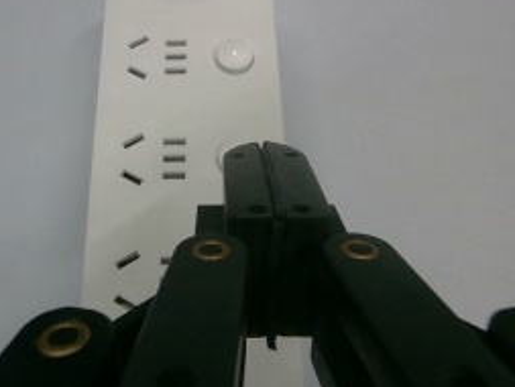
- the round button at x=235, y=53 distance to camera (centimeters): 17.0
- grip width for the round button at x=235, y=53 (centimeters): 1.4
